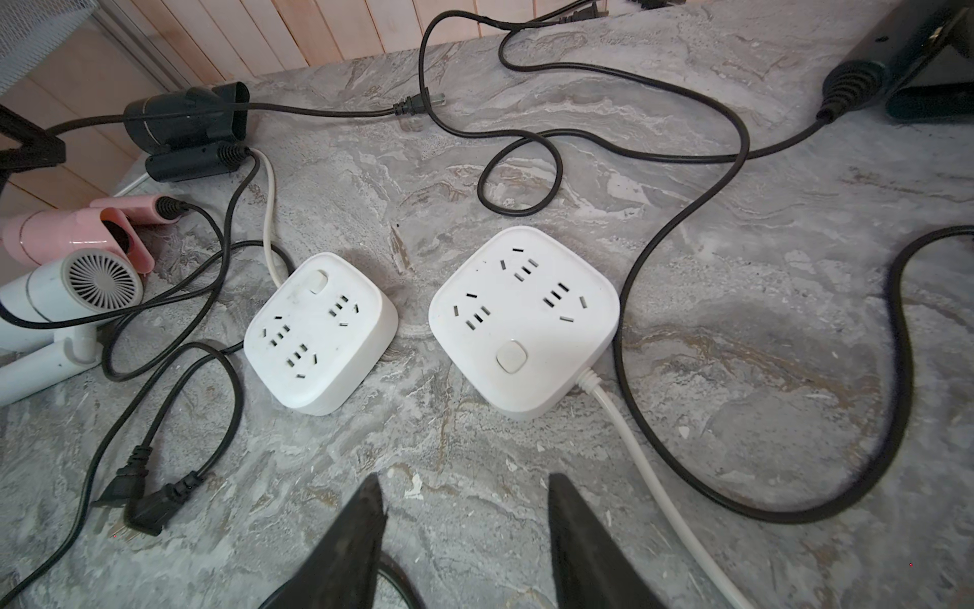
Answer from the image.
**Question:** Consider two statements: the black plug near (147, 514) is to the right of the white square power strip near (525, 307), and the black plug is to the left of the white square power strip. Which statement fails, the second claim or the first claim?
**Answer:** the first claim

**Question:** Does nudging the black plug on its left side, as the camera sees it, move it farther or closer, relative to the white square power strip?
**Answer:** closer

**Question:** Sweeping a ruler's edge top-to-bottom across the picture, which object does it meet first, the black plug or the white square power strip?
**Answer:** the white square power strip

